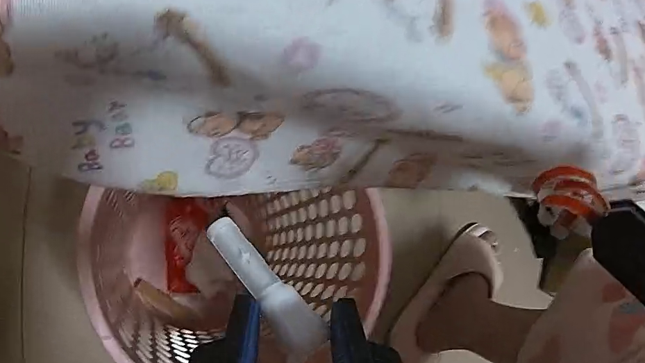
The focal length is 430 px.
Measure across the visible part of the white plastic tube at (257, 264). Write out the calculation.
True span ≈ 5.4 cm
Edge pixels: (227, 216), (312, 352)
Span in the image = sqrt((312 - 227)^2 + (352 - 216)^2) = 160 px
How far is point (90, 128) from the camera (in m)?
0.14
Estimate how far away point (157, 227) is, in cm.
47.8
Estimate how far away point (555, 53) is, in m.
0.15
